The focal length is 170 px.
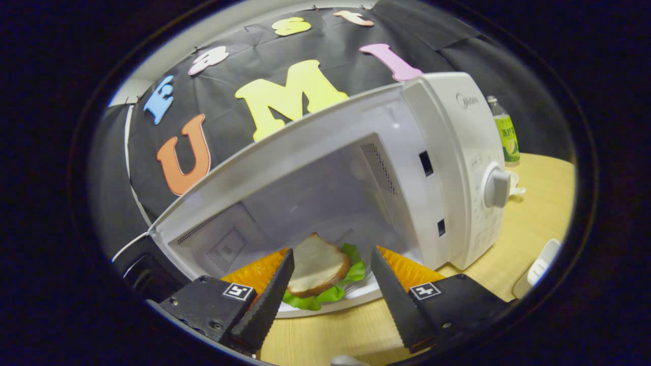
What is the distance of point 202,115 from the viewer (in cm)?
43.8

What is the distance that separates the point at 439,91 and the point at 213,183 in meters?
0.181

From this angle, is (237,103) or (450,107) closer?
(450,107)

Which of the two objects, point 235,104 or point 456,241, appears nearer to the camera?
point 456,241

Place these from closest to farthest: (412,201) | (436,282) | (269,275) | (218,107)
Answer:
1. (436,282)
2. (269,275)
3. (412,201)
4. (218,107)

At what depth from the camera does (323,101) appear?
0.481 metres

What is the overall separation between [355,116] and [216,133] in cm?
58.9

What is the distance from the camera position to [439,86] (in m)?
0.072

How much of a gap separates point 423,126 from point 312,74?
56.9cm

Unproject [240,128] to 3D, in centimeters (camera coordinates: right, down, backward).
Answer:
(-30.8, -23.0, -47.3)

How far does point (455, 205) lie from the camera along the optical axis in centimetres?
11.2

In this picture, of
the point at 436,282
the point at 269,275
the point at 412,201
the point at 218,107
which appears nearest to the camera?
the point at 436,282

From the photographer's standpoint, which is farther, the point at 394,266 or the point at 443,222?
the point at 443,222

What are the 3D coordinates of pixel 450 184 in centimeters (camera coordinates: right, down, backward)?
(10.2, -0.3, -10.8)

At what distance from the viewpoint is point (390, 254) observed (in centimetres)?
12.1

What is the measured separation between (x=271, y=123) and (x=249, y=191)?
47.1cm

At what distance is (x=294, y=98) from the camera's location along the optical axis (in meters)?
0.476

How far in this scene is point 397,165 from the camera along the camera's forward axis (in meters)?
0.112

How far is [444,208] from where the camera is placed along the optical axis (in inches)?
4.97

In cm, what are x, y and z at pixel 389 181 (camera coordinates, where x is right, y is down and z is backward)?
(5.4, -0.6, -13.7)

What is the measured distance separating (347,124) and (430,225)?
12.6 cm

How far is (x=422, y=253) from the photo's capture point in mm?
138

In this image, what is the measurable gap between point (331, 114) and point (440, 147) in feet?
0.281
